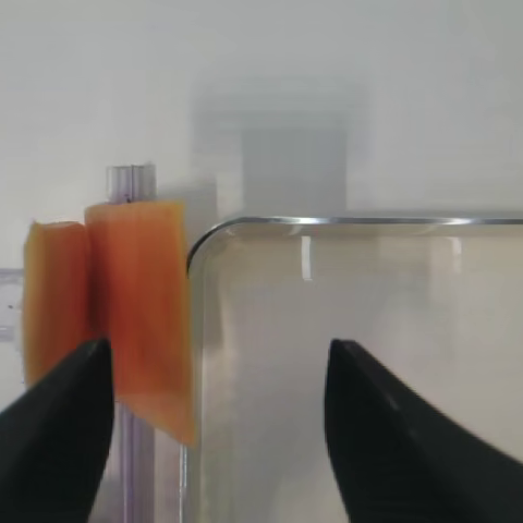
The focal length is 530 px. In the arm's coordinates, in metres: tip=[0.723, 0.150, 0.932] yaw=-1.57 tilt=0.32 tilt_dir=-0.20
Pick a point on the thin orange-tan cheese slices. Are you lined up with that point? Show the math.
Thin orange-tan cheese slices: at (109, 311)
Spot straight below the gripper: (198, 279)
Gap right in the image: about -0.038 m
Gap up in the image: about -0.007 m
Image right, in the arm's axes = (cos(yaw), sin(yaw)) = (cos(-1.57), sin(-1.57)) = (0.001, -1.000)
Image up, in the arm's axes = (-sin(yaw), cos(yaw)) = (1.000, 0.001)
Move = gap right * image right + gap up * image up = -0.038 * (0.001, -1.000) + (-0.007) * (1.000, 0.001) = (-0.007, 0.038) m
Target = tip + move = (0.723, 0.150) + (-0.007, 0.038) = (0.716, 0.188) m
Distance to move = sqrt((-0.007)^2 + 0.038^2) = 0.039 m
Lined up (within 0.02 m)? 0.039 >= 0.02, so no
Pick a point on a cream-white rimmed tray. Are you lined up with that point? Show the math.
Cream-white rimmed tray: at (226, 231)
Spot straight below the gripper: (198, 279)
Gap right in the image: about 0.014 m
Gap up in the image: about 0.023 m
Image right, in the arm's axes = (cos(yaw), sin(yaw)) = (cos(-1.57), sin(-1.57)) = (0.001, -1.000)
Image up, in the arm's axes = (-sin(yaw), cos(yaw)) = (1.000, 0.001)
Move = gap right * image right + gap up * image up = 0.014 * (0.001, -1.000) + 0.023 * (1.000, 0.001) = (0.023, -0.014) m
Target = tip + move = (0.723, 0.150) + (0.023, -0.014) = (0.746, 0.136) m
Distance to move = sqrt(0.023^2 + (-0.014)^2) = 0.027 m
Lined up (within 0.02 m)? 0.027 >= 0.02, so no
